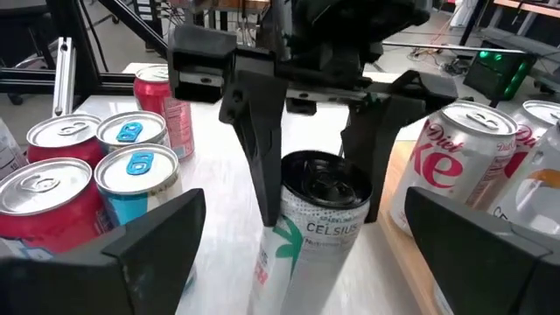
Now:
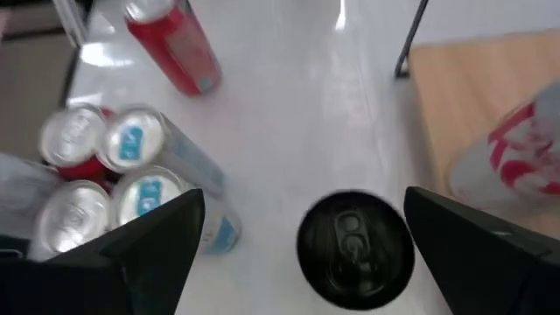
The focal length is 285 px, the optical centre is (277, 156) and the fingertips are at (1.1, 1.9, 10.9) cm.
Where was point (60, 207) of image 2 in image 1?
[30, 175]
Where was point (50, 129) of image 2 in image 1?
[42, 128]
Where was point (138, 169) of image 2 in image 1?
[132, 144]
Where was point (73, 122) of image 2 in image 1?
[70, 125]
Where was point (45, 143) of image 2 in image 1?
[33, 135]
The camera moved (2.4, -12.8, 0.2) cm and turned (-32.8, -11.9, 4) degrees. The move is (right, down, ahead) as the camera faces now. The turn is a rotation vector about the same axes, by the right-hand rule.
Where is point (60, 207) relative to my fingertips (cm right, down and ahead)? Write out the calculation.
Match in image 1: (30, 175)
Lens distortion: small
With the camera's turn undone = (30, 175) rotated by (32.8, 11.9, -4) degrees = (96, 24)
Shift in y = 24 − 207 = -183 px
Pixels from centre = 24 − 156 = -132 px
Depth = (focal length × move down − pixels from centre × move ahead) ÷ shift = (285 × (-12.8) − (-132) × 0.2) ÷ (-183) = (-3648 − (-26.4)) ÷ (-183) = -3621.6 ÷ (-183) = 19.8 cm
Right of the camera ≈ -15.3 cm
Down from the camera ≈ 3.6 cm
From the fingertips = (right, down, depth) − fingertips = (-15.3, 3.6, 19.8) − (1.1, 1.9, 10.9) = (-16.4, 1.7, 8.9) cm
Between the fingers? no
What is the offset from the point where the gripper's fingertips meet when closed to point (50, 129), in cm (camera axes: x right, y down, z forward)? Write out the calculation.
Match in image 1: (42, 128)
Lens distortion: small
With the camera's turn undone = (42, 128) rotated by (32.8, 11.9, -4) degrees = (83, -31)
Shift in y = -31 − 129 = -160 px
Pixels from centre = -31 − 156 = -187 px
Depth = (focal length × move down − pixels from centre × move ahead) ÷ shift = (285 × (-12.8) − (-187) × 0.2) ÷ (-160) = (-3648 − (-37.4)) ÷ (-160) = -3610.6 ÷ (-160) = 22.6 cm
Right of the camera ≈ -18.3 cm
Down from the camera ≈ -2.2 cm
From the fingertips = (right, down, depth) − fingertips = (-18.3, -2.2, 22.6) − (1.1, 1.9, 10.9) = (-19.4, -4.1, 11.7) cm
Between the fingers? no
